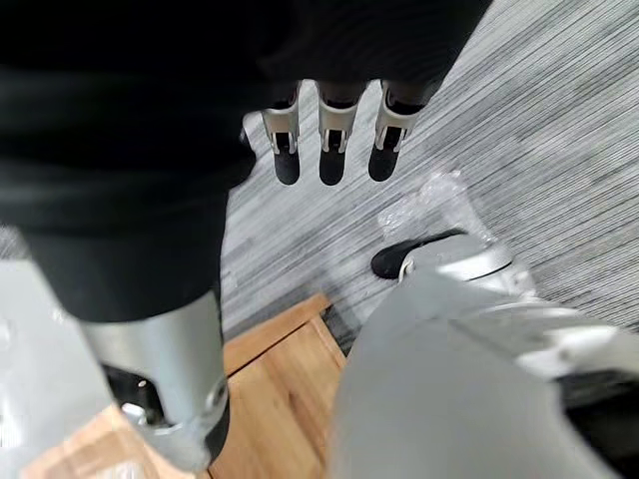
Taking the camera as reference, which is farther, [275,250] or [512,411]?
[275,250]

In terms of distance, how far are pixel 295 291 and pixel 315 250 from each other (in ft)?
0.379

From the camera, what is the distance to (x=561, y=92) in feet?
1.720

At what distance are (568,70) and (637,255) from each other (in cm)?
34.1

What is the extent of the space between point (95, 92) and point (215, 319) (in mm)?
52

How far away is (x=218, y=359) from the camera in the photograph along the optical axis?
80 mm

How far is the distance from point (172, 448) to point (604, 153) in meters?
0.721

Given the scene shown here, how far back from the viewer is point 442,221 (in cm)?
60.1

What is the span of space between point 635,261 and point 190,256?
0.720 meters

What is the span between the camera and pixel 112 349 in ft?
0.208

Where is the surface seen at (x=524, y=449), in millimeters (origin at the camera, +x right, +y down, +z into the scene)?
(65, 61, 91)

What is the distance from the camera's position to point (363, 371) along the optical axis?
0.176 metres

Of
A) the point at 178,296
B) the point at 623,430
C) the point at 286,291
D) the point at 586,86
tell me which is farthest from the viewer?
the point at 286,291

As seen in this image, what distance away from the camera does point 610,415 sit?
9.8 centimetres

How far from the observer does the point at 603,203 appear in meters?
0.511

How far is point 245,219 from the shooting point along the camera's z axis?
31.01 inches

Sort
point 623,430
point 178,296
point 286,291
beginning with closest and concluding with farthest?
point 178,296 → point 623,430 → point 286,291

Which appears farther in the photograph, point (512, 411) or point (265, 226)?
point (265, 226)

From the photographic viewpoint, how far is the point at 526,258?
21.85 inches

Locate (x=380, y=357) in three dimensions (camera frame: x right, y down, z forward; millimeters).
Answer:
(42, 64, 181)

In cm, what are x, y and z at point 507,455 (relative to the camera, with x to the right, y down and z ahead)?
(6.0, 6.2, 9.1)

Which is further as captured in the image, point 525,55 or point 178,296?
point 525,55

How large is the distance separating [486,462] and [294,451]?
0.374 meters
